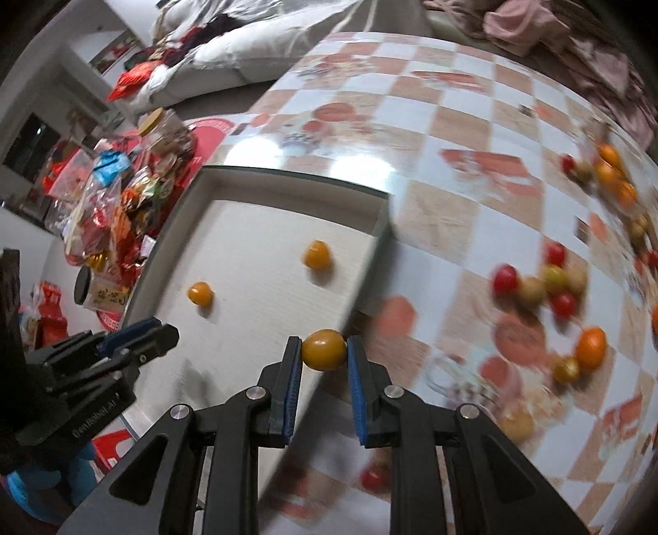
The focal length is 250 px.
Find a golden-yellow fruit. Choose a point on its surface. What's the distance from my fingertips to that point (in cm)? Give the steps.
Where the fingertips would meet: pixel (324, 350), depth: about 12.9 cm
Golden-yellow fruit: pixel (324, 350), depth: about 11.3 cm
Forward = object depth - fingertip depth = 11.3 - 12.9 = -1.6 cm
Right of the fingertips: about 0.0 cm
Down from the fingertips: about -0.5 cm
Total distance = sqrt(forward^2 + right^2 + down^2) = sqrt((-1.6)^2 + 0.0^2 + (-0.5)^2) = 1.7 cm
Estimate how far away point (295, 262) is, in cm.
20.7
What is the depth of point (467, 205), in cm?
18.4
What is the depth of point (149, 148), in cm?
54.7
